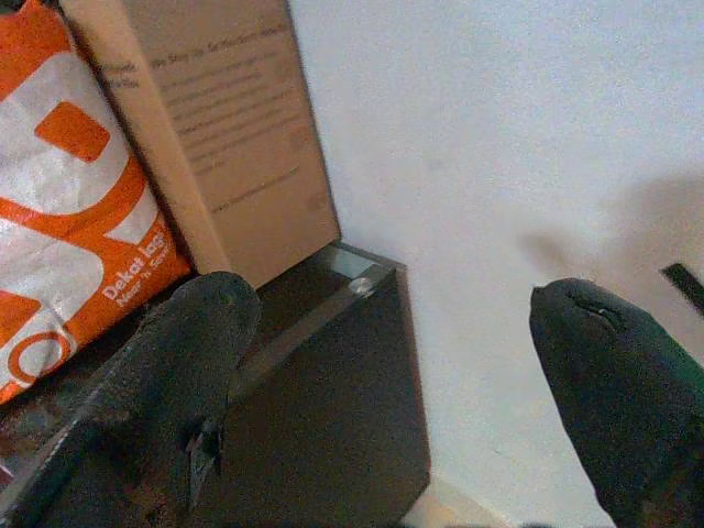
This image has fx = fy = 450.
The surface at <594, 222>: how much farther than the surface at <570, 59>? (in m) 0.053 m.
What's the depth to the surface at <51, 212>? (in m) 0.454 m.
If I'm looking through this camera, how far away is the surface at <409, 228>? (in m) 0.543 m.
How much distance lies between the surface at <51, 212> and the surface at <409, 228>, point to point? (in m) 0.389 m.
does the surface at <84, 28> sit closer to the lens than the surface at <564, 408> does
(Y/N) N.
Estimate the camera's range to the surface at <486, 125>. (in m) 0.399 m.
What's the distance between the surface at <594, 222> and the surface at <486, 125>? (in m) 0.126 m.
